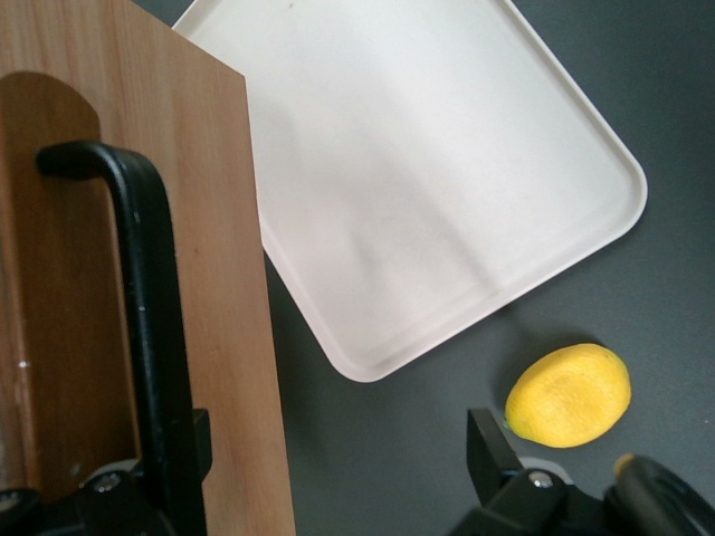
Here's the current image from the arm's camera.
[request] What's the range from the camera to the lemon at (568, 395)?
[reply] It's roughly 0.28 m from the lens.
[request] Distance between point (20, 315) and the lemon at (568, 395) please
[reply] About 0.29 m, straight-line.
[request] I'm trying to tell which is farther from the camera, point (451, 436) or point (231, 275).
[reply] Point (451, 436) lies farther out.
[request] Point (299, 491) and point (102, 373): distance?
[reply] I'd say 0.33 m.
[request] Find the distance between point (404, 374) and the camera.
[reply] The camera is 0.35 m from point (404, 374).
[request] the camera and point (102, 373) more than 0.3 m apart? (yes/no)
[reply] No
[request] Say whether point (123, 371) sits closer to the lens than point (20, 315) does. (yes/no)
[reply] No
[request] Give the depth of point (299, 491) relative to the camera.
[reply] Close to 0.40 m.
